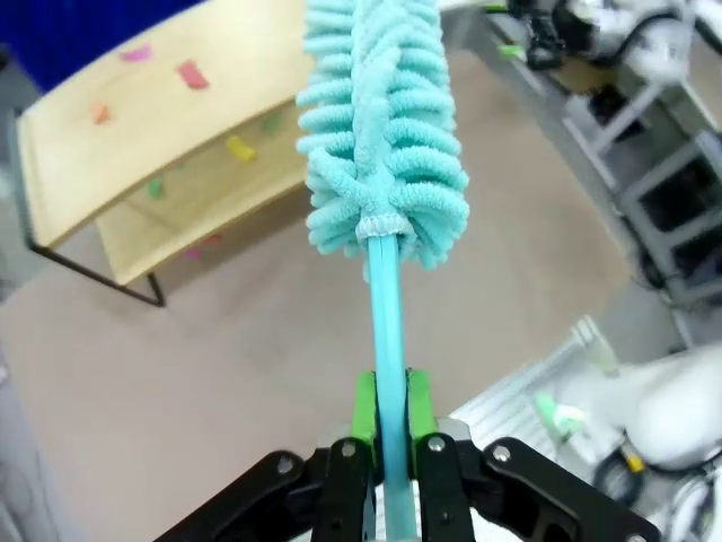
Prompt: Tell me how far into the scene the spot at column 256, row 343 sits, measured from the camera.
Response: 640 millimetres

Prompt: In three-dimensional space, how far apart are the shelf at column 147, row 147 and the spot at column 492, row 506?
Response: 388 millimetres

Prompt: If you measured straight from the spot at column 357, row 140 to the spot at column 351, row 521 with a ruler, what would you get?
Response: 105 millimetres

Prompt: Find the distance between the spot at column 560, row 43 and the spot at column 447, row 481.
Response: 655 millimetres

